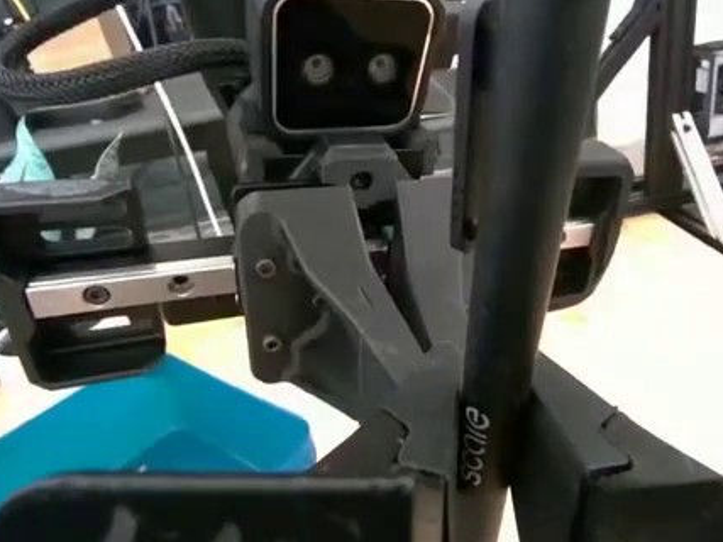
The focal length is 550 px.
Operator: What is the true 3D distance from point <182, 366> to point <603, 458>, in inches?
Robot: roughly 14.8 inches
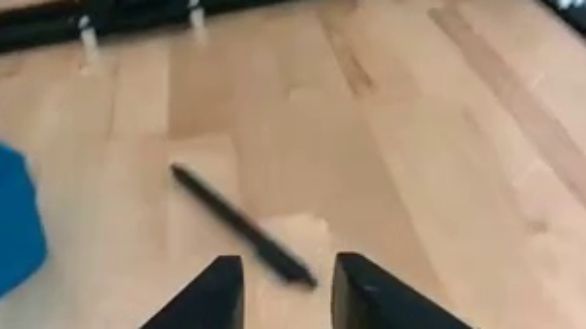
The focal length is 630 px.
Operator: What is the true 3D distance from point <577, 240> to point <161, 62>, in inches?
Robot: roughly 14.4 inches
